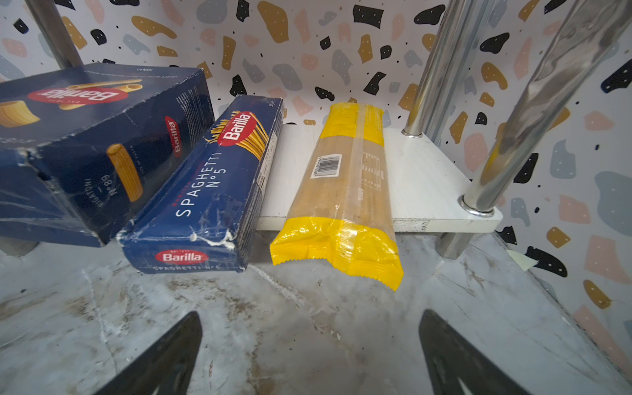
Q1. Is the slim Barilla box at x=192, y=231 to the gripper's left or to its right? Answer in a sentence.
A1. In this image, the slim Barilla box at x=192, y=231 sits on the gripper's left.

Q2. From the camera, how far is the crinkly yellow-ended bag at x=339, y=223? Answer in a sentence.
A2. The camera is separated from the crinkly yellow-ended bag at x=339, y=223 by 152mm.

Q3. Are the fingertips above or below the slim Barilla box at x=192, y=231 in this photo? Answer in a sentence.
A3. The fingertips appear below the slim Barilla box at x=192, y=231 in the photo.

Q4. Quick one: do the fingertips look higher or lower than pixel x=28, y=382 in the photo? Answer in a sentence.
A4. The fingertips are higher in the photo.

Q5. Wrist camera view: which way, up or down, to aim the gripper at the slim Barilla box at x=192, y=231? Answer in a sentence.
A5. In the gripper's camera frame, the direction toward the slim Barilla box at x=192, y=231 is up.

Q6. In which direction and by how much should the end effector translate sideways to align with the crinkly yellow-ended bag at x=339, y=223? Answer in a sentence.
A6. Measured left/right from the fingertips, the crinkly yellow-ended bag at x=339, y=223 sits 18mm right.

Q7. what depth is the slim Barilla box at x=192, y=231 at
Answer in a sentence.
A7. Seen from the camera, the slim Barilla box at x=192, y=231 lies at a depth of 127mm.

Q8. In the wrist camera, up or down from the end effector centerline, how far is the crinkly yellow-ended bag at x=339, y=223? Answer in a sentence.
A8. To line the gripper up with the crinkly yellow-ended bag at x=339, y=223 in its own frame, it must move 5mm up.

